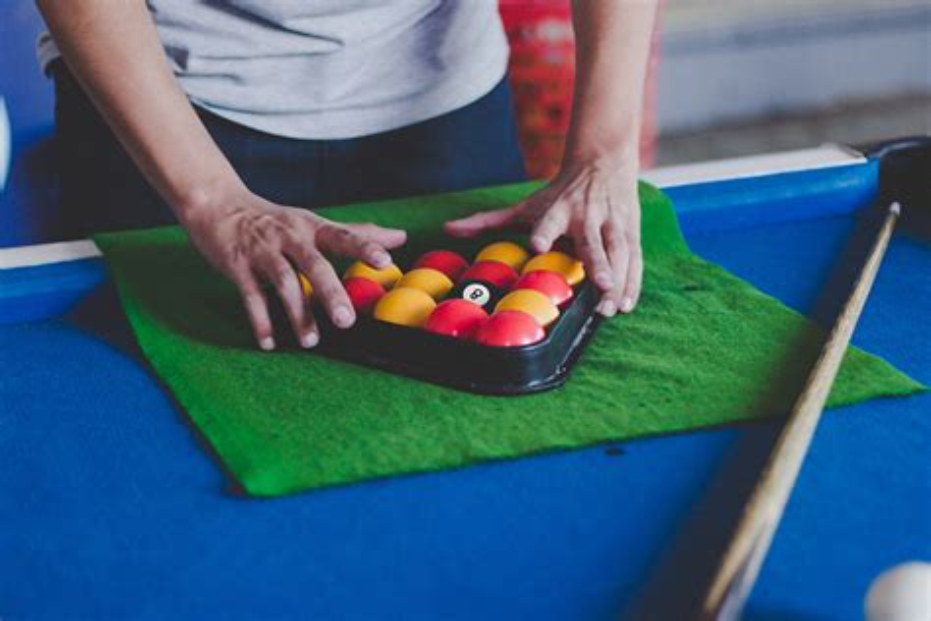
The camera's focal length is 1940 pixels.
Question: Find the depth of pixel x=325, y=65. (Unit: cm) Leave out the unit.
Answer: 188.3

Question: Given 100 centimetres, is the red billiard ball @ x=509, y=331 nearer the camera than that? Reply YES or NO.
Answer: NO

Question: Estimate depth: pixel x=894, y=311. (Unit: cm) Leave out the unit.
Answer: 159.6

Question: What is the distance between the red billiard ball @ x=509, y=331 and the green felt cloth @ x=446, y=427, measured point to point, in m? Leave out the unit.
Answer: 0.112

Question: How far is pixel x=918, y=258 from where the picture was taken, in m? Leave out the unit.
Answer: 1.712

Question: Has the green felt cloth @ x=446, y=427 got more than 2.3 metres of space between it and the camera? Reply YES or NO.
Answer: NO

